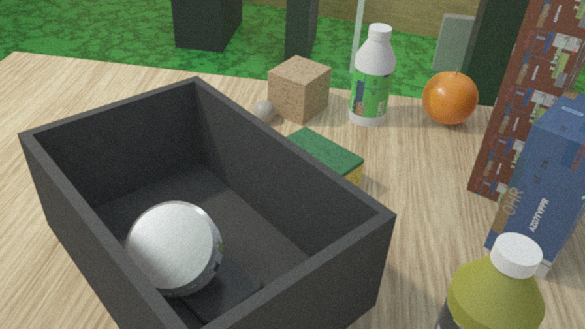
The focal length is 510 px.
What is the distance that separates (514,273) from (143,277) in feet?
0.824

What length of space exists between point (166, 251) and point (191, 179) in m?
0.177

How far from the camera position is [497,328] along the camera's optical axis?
0.343 m

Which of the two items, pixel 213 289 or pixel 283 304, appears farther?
pixel 213 289

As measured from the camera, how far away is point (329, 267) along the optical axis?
1.244ft

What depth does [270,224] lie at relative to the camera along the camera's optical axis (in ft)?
1.851

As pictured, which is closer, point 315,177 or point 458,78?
point 315,177

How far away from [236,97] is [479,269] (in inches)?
20.30

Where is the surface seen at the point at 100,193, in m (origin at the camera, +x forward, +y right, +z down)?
(0.567, -0.215, 0.033)

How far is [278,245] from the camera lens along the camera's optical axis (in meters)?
0.541

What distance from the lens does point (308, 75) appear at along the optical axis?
2.346ft

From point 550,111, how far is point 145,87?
22.86 inches

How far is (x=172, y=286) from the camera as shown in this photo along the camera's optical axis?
0.443 m

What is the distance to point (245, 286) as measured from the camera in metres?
0.484

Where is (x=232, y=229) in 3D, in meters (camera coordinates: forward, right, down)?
(0.556, -0.066, 0.071)

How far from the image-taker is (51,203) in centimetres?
48.1

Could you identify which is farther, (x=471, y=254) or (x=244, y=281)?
(x=471, y=254)
